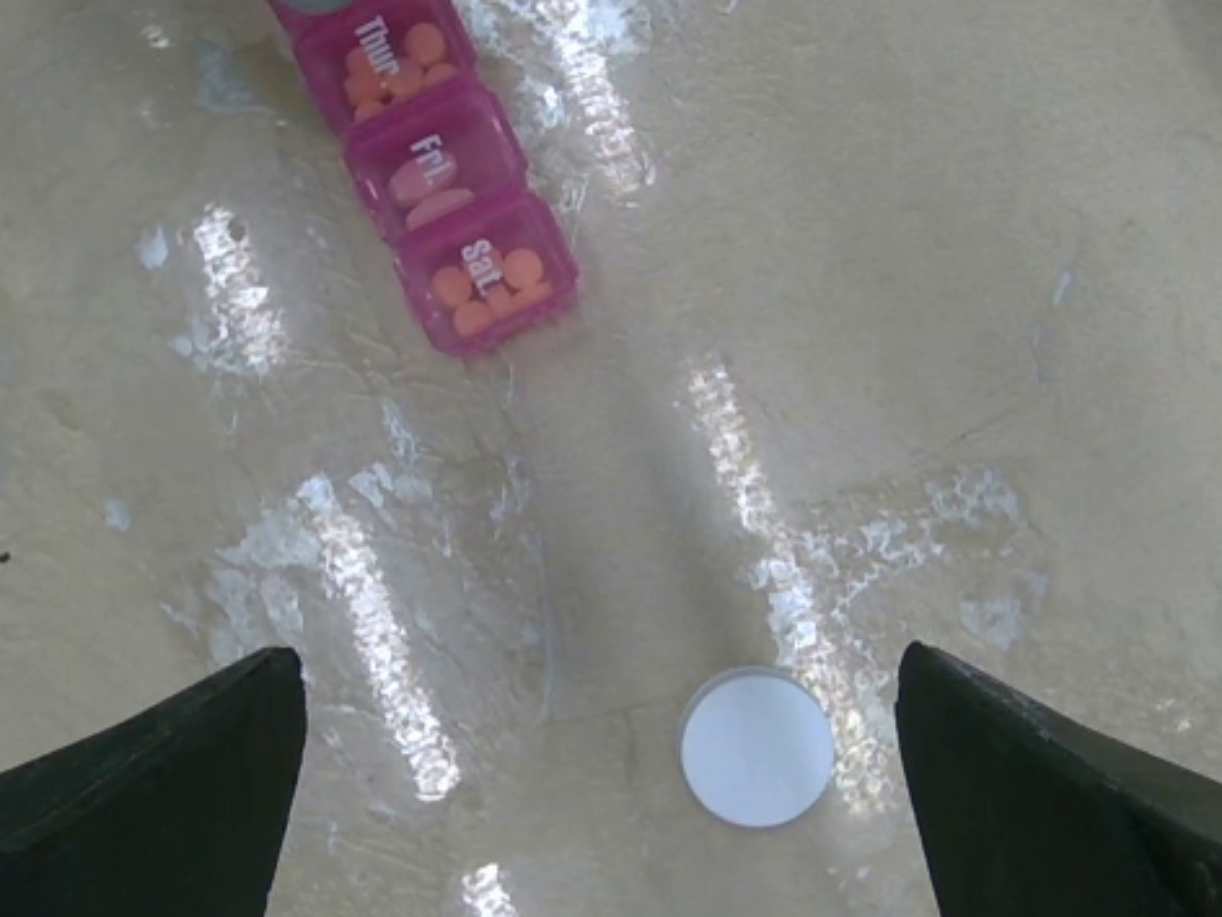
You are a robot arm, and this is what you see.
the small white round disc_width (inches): 1.5
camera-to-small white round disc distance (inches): 10.1
